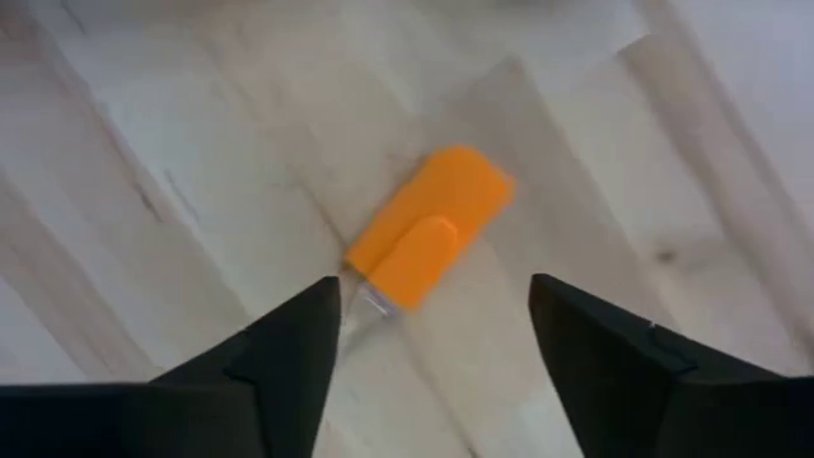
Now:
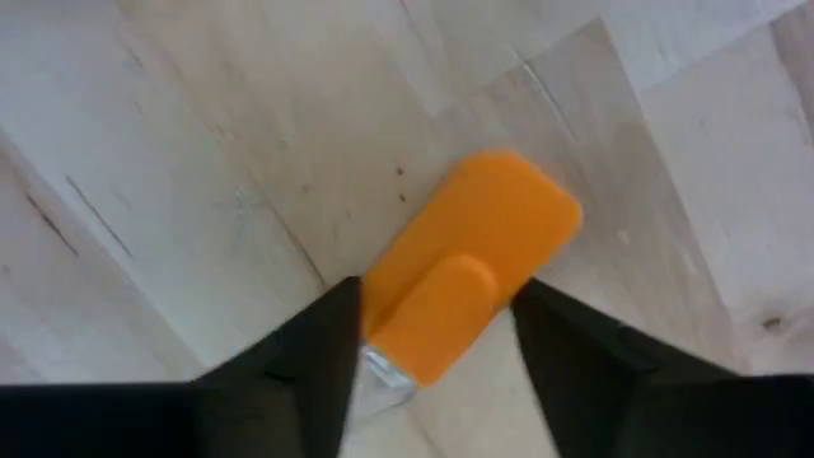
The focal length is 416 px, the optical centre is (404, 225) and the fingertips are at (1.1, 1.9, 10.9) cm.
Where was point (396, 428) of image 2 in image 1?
[390, 341]
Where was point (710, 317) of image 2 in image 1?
[619, 253]
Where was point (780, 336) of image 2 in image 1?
[674, 267]
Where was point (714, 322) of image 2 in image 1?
[622, 257]
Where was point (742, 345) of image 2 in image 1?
[647, 273]
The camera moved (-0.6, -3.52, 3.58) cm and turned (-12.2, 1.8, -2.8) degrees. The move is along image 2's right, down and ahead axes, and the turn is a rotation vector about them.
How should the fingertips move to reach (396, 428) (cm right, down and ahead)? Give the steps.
Same point in image 1: (390, 341)
Lens distortion: small
Corrected for the turn = (390, 341) rotated by (12.2, -1.8, 2.8) degrees = (374, 249)
Shift in y = 249 − 428 = -179 px
Pixels from centre = 249 − 225 = 24 px
Depth = (focal length × move down − pixels from centre × move ahead) / shift = (416 × (-3.52) − 24 × 3.58) / (-179) = (-1464.32 − 85.92) / (-179) = -1550.24 / (-179) = 8.7 cm
Right of the camera = (x − centre x) × depth / focal length = (396 − 404) × 8.7 / 416 = -0.2 cm
Down from the camera = (y − centre y) × depth / focal length = (428 − 225) × 8.7 / 416 = 4.2 cm
From the fingertips = (right, down, depth) − fingertips = (-0.2, 4.2, 8.7) − (1.1, 1.9, 10.9) = (-1.3, 2.3, -2.2) cm
Is that point where the fingertips would close? maybe
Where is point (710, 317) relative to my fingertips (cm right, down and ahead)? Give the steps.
Same point in image 1: (619, 253)
Lens distortion: small
Corrected for the turn = (619, 253) rotated by (12.2, -1.8, 2.8) degrees = (604, 174)
Shift in y = 174 − 317 = -143 px
Pixels from centre = 174 − 225 = -51 px
Depth = (focal length × move down − pixels from centre × move ahead) / shift = (416 × (-3.52) − (-51) × 3.58) / (-143) = (-1464.32 − (-182.58)) / (-143) = -1281.74 / (-143) = 9.0 cm
Right of the camera = (x − centre x) × depth / focal length = (710 − 404) × 9.0 / 416 = 6.6 cm
Down from the camera = (y − centre y) × depth / focal length = (317 − 225) × 9.0 / 416 = 2.0 cm
From the fingertips = (right, down, depth) − fingertips = (6.6, 2.0, 9.0) − (1.1, 1.9, 10.9) = (5.5, 0.1, -1.9) cm
Is that point where the fingertips would close? no
